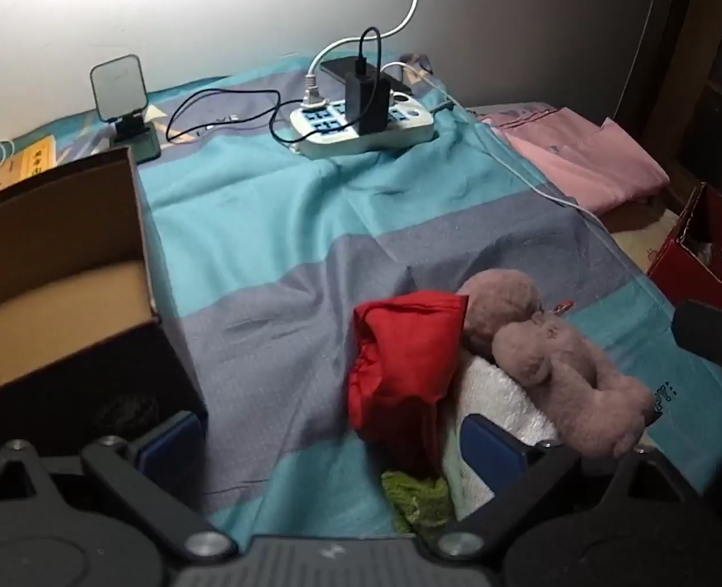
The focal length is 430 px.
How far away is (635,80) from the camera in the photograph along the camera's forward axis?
43.39 inches

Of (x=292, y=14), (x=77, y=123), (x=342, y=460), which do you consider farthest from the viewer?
(x=292, y=14)

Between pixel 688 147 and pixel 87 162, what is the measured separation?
65.01 inches

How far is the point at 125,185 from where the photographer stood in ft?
1.098

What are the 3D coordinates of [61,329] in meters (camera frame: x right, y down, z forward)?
(-0.265, 0.030, 0.316)

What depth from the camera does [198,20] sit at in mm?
524

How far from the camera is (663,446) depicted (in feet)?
0.913

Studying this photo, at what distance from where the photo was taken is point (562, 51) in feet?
2.988

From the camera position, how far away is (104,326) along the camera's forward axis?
0.322 metres

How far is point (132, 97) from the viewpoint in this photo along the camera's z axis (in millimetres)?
461

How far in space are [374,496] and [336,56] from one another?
0.690m

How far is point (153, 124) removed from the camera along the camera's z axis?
0.535 metres

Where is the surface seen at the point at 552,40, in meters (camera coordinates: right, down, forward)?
(0.486, -0.633, 0.869)

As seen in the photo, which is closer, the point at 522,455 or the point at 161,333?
the point at 522,455

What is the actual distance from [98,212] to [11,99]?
0.363m

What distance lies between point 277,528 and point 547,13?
1106mm

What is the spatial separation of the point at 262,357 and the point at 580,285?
0.990 ft

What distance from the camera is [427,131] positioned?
0.502 meters

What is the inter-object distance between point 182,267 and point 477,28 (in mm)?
782

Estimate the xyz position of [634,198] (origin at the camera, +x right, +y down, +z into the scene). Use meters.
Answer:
(0.472, -0.168, 0.624)

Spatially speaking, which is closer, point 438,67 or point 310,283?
point 310,283

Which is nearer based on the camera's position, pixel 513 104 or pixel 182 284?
pixel 182 284

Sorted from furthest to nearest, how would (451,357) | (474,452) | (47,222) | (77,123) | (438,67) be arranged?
(438,67) > (77,123) > (47,222) > (451,357) > (474,452)
